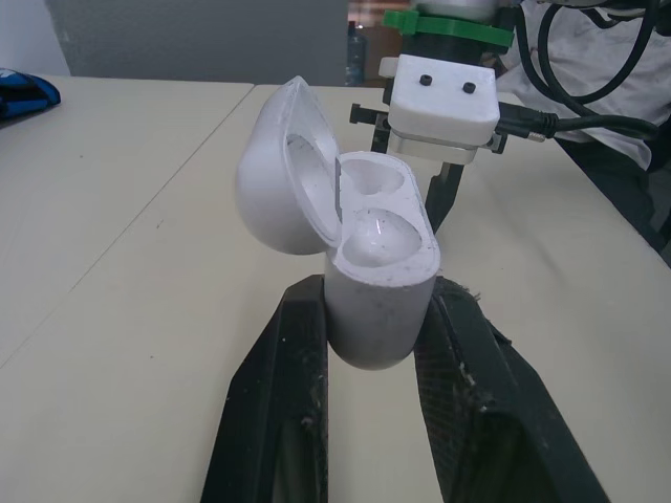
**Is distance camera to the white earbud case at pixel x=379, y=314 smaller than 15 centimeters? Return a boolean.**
true

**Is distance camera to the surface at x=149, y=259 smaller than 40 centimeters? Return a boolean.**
true

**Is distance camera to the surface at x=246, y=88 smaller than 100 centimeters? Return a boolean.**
true

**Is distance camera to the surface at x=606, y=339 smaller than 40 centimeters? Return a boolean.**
true

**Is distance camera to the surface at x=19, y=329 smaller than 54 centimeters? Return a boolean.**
true

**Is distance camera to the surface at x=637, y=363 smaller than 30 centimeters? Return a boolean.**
true

